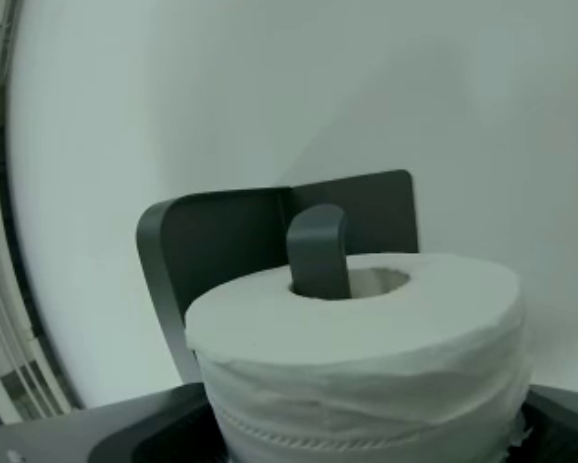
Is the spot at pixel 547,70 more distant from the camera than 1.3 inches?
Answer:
yes
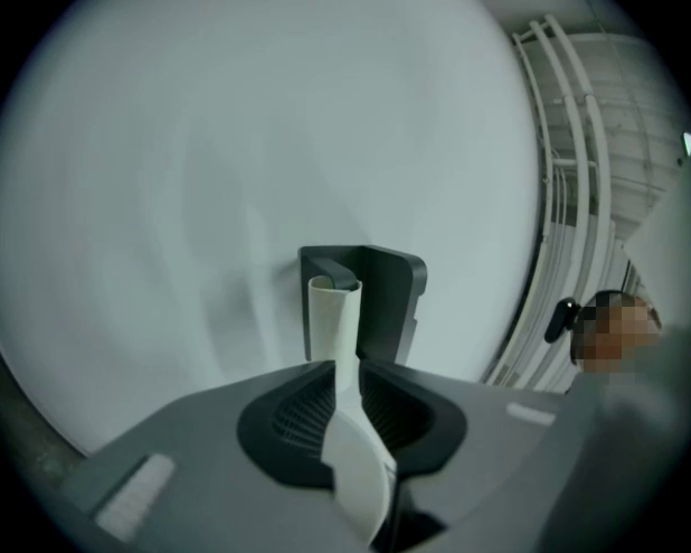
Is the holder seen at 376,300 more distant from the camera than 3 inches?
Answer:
yes
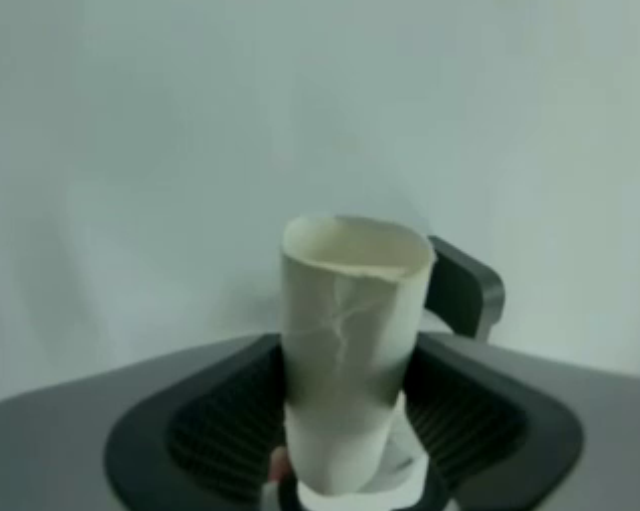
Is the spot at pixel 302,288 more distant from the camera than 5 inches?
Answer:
no
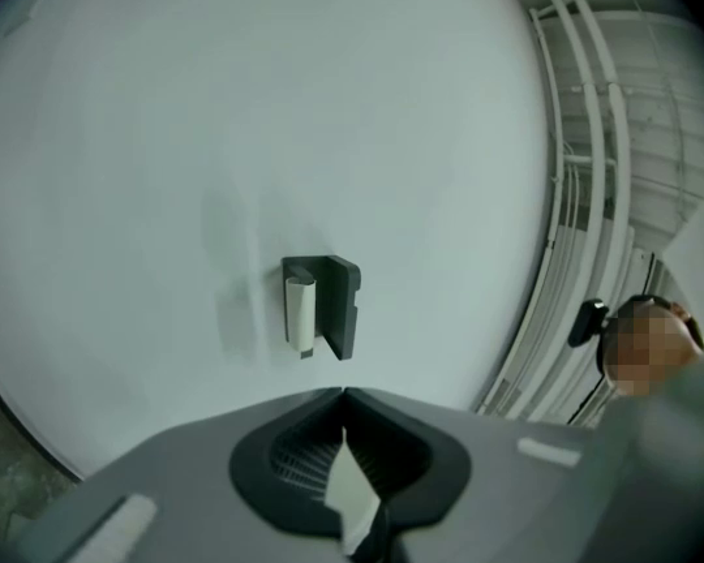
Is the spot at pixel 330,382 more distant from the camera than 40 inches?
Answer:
no
